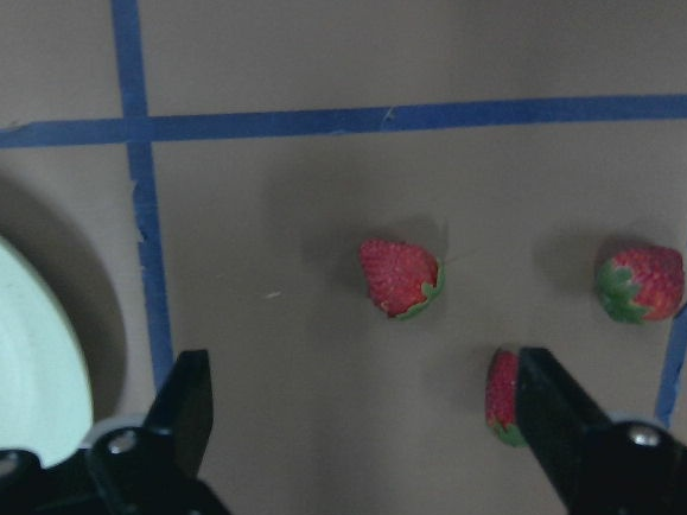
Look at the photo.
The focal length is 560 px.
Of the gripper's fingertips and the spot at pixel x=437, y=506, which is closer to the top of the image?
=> the gripper's fingertips
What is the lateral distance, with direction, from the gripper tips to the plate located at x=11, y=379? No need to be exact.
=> 6 inches to the left
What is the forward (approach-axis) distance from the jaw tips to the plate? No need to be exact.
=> 3 inches
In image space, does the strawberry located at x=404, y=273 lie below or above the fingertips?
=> above
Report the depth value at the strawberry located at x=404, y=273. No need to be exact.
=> 8 inches
